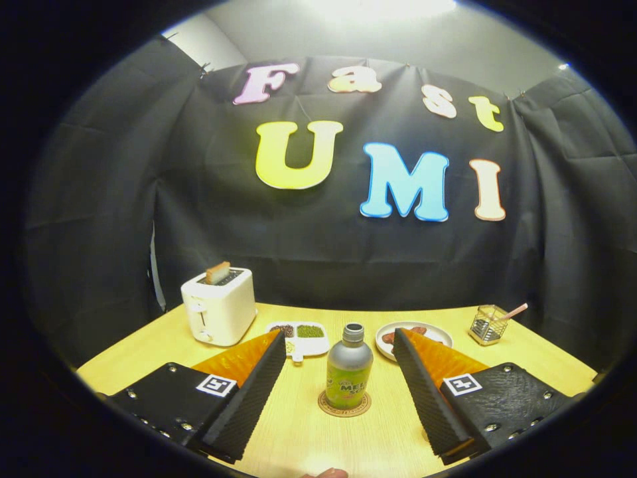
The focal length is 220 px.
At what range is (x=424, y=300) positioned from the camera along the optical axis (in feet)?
2.34

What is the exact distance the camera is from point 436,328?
47.5cm

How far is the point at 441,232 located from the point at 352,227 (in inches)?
13.26

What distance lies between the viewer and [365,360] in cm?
21.7

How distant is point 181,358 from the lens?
34.4 cm

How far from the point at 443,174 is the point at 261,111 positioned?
77.9 cm

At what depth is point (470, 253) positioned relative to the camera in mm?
702

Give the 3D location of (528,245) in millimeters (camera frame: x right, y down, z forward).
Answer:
(997, 20, 674)

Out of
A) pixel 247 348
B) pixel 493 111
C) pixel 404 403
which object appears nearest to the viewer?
pixel 247 348

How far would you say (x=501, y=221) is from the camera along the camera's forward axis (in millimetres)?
687

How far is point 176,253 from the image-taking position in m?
0.74

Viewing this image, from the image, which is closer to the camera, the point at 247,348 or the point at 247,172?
the point at 247,348

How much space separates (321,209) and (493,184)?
0.75 meters

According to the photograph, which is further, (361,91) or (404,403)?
(361,91)

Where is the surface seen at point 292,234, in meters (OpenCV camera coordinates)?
(-0.087, -0.017, 0.717)

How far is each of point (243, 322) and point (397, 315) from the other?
45.9 cm

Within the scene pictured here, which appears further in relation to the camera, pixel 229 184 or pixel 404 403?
pixel 229 184

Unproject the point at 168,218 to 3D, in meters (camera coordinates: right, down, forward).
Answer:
(-0.619, -0.104, 0.735)

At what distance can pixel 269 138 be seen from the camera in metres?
0.72

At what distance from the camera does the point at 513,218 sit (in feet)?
2.24

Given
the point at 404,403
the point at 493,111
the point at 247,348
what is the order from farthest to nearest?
1. the point at 493,111
2. the point at 404,403
3. the point at 247,348

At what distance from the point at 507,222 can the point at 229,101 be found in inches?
54.30

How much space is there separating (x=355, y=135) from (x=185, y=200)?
706mm
